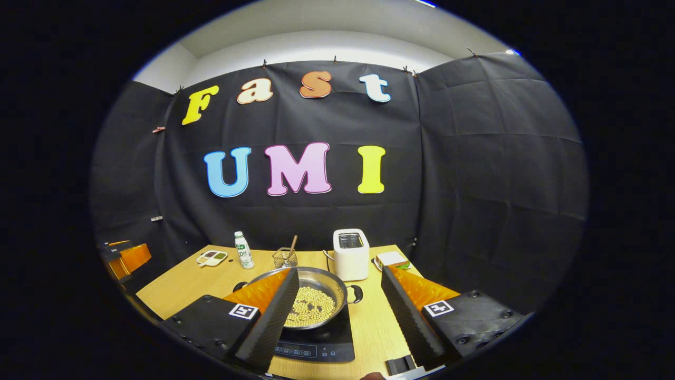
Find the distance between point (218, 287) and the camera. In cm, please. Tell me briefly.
Around 46.0 centimetres.
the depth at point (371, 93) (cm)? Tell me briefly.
About 92.2 centimetres from the camera.
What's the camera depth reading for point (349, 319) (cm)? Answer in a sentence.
I'd say 36.1 centimetres.
